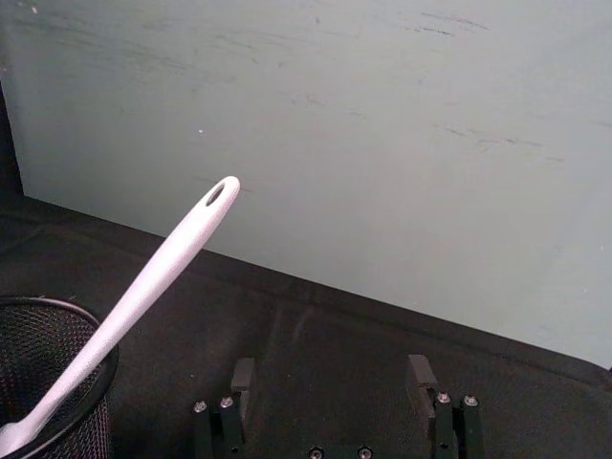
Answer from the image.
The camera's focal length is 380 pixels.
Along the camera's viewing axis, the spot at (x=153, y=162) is 74.3 cm out.
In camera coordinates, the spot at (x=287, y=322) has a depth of 34.0 cm.
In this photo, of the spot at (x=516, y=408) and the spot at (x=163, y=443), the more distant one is the spot at (x=516, y=408).
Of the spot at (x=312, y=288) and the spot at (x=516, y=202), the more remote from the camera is the spot at (x=516, y=202).
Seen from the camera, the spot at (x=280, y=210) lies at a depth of 73.0 cm.
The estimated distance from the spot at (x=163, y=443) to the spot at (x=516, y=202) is 61.8 cm.
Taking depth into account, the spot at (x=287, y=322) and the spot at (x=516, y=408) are 19.8 cm apart.
